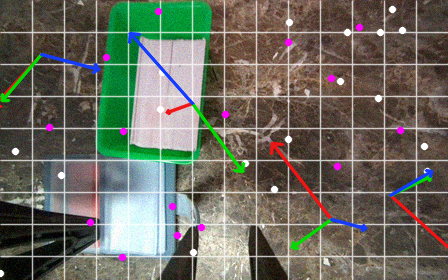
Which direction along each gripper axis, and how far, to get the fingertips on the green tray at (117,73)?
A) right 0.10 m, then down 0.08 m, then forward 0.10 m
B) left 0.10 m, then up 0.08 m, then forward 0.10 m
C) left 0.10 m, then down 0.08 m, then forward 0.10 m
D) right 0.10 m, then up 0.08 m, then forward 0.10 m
B)
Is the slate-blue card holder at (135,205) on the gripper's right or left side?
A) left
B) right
A)
